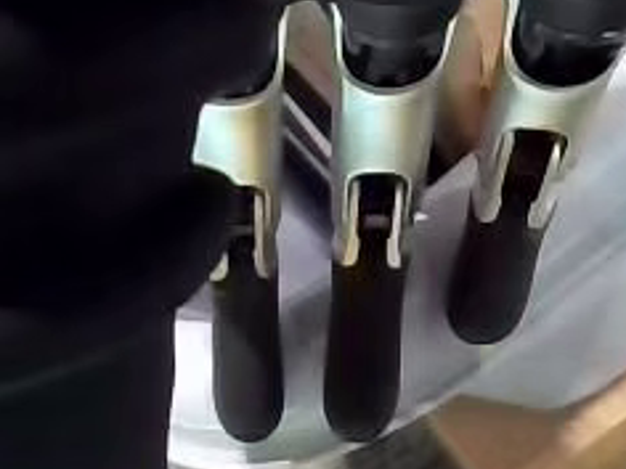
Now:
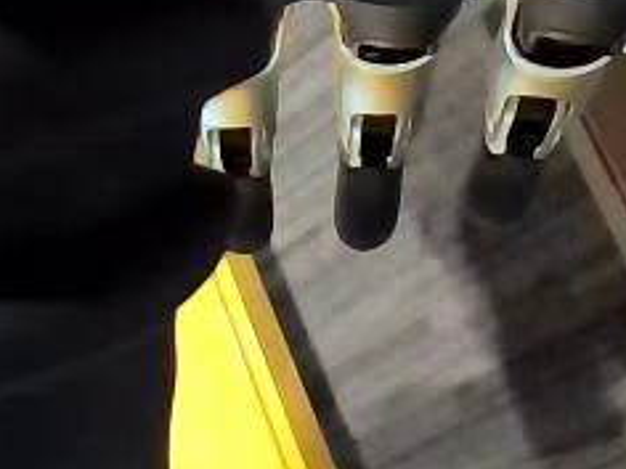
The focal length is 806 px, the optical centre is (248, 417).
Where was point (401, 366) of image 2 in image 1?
out of view
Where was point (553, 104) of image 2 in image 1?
on the gripper
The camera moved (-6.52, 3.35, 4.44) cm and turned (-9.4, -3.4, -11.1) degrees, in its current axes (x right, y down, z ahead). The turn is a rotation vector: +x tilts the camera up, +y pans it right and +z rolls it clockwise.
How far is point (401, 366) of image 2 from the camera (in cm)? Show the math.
In image 1: out of view, so can't triangulate
Estimated depth ≈ 66.9 cm
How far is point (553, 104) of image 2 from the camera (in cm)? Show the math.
In image 1: it moves with the camera, so can't triangulate
Estimated depth ≈ 14.4 cm
